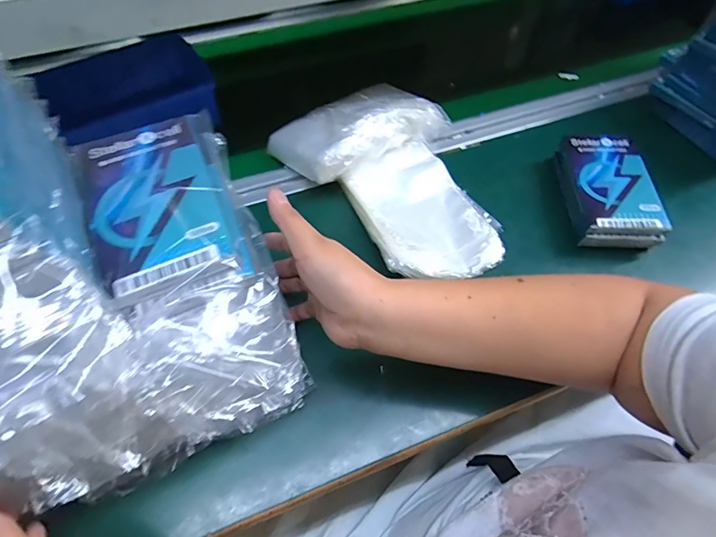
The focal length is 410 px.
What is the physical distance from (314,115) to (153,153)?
0.776 ft

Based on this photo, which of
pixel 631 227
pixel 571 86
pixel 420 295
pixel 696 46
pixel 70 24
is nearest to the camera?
pixel 420 295

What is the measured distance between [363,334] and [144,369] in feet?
0.433

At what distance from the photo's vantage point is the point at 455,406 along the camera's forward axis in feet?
1.287

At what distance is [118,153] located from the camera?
0.922 ft

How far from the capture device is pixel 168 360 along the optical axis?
0.762 feet

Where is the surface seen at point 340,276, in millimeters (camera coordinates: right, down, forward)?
(-11, 5, 272)

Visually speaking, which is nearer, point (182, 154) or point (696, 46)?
point (182, 154)

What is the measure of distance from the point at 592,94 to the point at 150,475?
686 millimetres

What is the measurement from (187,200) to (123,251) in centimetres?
4.8

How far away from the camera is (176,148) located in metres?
0.279

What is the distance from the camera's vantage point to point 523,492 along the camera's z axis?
31.1cm

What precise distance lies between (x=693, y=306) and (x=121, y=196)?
365mm

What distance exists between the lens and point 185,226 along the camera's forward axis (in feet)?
0.817

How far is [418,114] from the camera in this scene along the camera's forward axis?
46.3cm

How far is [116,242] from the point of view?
245 millimetres

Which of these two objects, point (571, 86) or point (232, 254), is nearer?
point (232, 254)

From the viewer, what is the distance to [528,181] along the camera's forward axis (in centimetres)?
49.4

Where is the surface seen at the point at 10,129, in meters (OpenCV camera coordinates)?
(-0.182, -0.073, 0.214)

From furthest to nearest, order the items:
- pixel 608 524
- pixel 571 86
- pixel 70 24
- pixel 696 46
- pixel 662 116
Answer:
pixel 571 86
pixel 662 116
pixel 696 46
pixel 70 24
pixel 608 524

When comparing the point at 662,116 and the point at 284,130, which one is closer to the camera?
the point at 284,130

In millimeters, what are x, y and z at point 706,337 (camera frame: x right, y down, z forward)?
(193, 38, 227)

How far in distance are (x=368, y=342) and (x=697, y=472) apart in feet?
0.595
